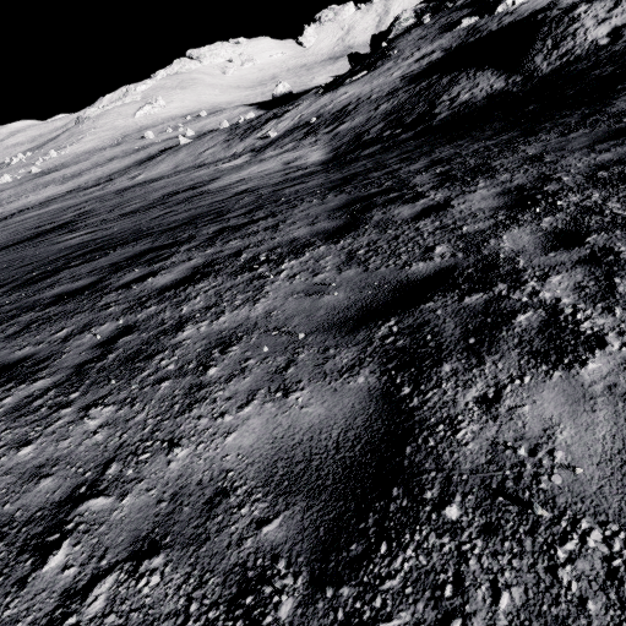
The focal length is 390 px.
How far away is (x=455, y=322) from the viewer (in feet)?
8.28

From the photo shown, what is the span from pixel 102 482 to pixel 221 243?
4.89 meters

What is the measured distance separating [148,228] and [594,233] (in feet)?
34.1

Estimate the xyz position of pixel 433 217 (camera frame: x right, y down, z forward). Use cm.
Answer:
(144, -114, 475)

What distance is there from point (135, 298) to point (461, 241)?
3797 millimetres

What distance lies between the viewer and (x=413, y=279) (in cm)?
328

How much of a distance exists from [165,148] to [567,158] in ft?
212

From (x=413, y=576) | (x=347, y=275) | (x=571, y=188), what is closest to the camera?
(x=413, y=576)

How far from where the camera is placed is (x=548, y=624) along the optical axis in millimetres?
1079

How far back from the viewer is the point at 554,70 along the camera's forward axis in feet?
59.8

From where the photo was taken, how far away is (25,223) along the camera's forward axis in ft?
95.4

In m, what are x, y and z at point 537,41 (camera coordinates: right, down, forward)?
(11.95, -14.46, 21.37)

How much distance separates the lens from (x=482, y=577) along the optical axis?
4.01 feet

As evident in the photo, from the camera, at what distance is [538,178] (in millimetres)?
5088

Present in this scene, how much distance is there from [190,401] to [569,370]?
2134mm

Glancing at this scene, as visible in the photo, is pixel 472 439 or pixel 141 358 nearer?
pixel 472 439

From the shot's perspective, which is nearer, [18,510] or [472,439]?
[472,439]

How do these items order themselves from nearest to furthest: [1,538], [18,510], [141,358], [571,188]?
[1,538]
[18,510]
[141,358]
[571,188]

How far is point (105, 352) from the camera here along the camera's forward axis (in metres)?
3.54

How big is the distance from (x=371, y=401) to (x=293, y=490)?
628 mm

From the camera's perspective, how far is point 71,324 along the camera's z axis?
14.9 feet

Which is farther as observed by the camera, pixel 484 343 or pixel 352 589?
pixel 484 343

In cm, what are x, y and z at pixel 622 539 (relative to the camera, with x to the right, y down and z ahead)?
(98, 72, 121)
